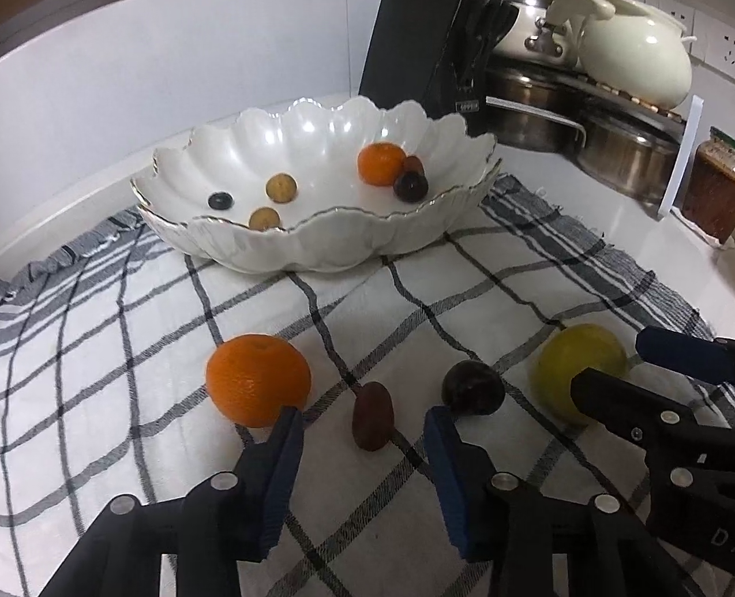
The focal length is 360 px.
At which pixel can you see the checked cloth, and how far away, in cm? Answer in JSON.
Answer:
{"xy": [79, 394], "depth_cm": 16.1}

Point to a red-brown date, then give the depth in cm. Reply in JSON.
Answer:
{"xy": [372, 415], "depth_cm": 14.6}

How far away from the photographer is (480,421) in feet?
0.507

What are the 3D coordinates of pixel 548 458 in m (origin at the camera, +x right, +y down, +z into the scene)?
(0.085, 0.073, 0.138)

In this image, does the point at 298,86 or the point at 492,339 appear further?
the point at 298,86

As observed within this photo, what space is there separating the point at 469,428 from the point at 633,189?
0.418 m

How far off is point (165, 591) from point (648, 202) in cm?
59.2

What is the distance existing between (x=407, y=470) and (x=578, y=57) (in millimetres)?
497

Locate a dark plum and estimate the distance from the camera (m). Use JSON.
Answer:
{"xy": [473, 389], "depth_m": 0.147}

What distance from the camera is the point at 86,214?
29.3cm

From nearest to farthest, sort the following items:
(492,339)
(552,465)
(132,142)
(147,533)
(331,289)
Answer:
(147,533) < (552,465) < (492,339) < (331,289) < (132,142)

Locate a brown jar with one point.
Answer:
(720, 192)

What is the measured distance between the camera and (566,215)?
29.6cm

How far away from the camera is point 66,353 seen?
0.606ft

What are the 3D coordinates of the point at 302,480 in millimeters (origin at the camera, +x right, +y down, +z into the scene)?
(-28, 77, 135)

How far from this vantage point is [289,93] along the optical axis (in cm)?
39.8

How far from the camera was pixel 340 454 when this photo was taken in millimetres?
144

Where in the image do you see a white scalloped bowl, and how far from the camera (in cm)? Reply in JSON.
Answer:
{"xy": [310, 244], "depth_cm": 17.4}

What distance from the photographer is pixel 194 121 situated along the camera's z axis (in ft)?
1.122

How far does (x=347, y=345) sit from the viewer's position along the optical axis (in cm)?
19.0

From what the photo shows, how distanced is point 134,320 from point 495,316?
0.238m

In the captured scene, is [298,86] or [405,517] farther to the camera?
[298,86]
